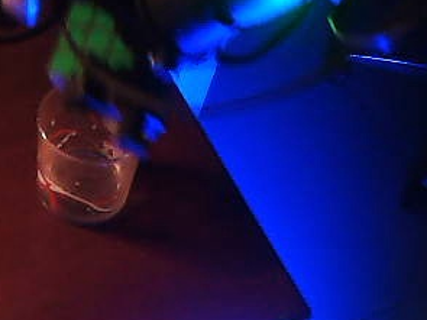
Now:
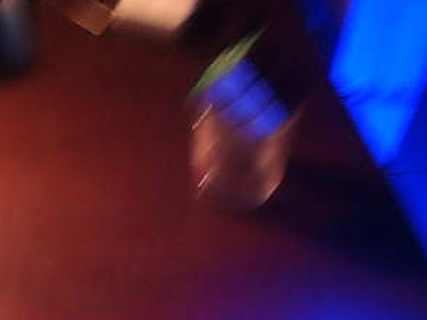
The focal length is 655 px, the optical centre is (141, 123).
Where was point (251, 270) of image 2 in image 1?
[103, 298]
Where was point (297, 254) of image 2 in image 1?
[148, 270]
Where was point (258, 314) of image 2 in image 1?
out of view
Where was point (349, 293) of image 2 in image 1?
[204, 304]
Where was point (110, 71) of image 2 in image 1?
out of view
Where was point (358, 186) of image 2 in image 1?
[196, 180]
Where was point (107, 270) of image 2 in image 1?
out of view
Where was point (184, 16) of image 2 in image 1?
out of view
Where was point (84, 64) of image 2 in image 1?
out of view
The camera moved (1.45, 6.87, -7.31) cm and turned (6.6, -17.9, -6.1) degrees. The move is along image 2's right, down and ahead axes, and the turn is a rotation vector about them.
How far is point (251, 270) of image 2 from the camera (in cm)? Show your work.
In image 1: (103, 298)
Lens distortion: small
With the camera's turn undone = (103, 298) rotated by (-6.6, 17.9, 6.1) degrees = (289, 394)
Parallax in y = 394 - 270 = 124 px
Pixels from centre = 394 - 123 = 271 px
Depth = (focal length * move down - pixels from centre * move ahead) / parallax = (655 * 6.87 - 271 * (-7.31)) / 124 = (4499.85 - (-1981.01)) / 124 = 6480.86 / 124 = 52.3 cm
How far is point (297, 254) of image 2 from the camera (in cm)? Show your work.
In image 1: (148, 270)
Lens distortion: small
With the camera's turn undone = (148, 270) rotated by (-6.6, 17.9, 6.1) degrees = (342, 374)
Parallax in y = 374 - 254 = 120 px
Pixels from centre = 374 - 123 = 251 px
Depth = (focal length * move down - pixels from centre * move ahead) / parallax = (655 * 6.87 - 251 * (-7.31)) / 120 = (4499.85 - (-1834.81)) / 120 = 6334.66 / 120 = 52.8 cm
